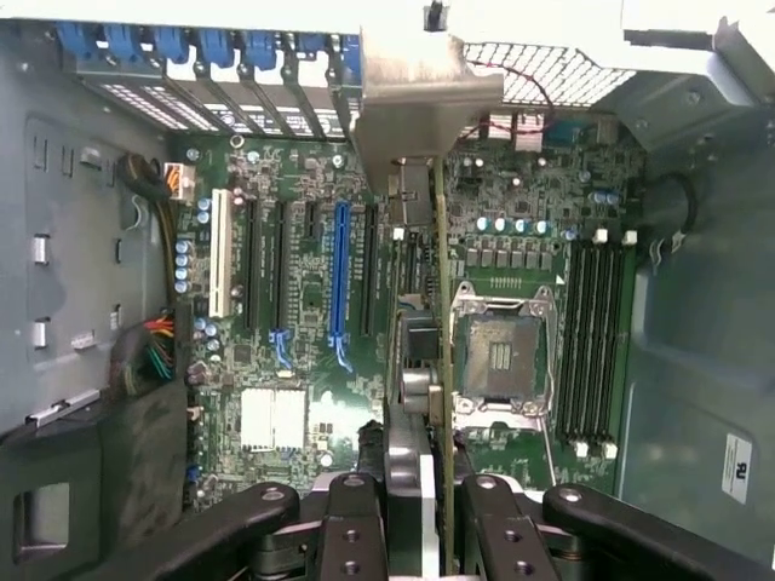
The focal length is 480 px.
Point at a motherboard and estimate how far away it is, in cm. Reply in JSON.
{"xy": [297, 263], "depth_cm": 33.1}
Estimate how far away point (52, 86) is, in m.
0.21
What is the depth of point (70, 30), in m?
0.20
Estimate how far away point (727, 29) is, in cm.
18.6
